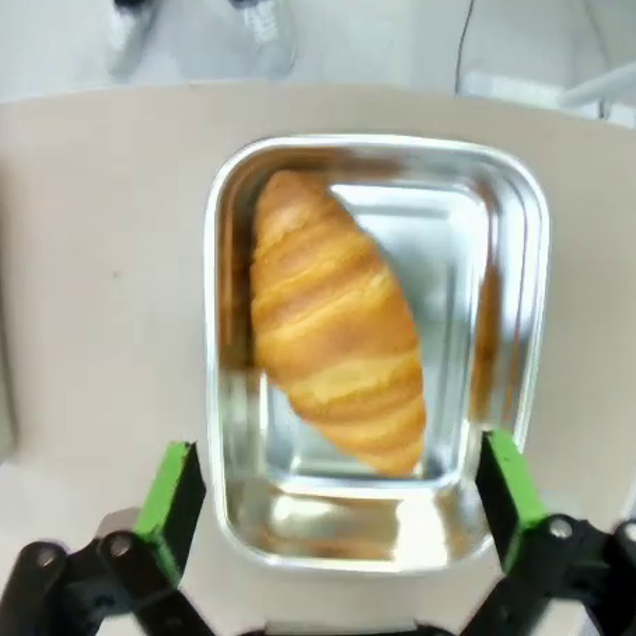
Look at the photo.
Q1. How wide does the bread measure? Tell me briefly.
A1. 6.6 cm or so.

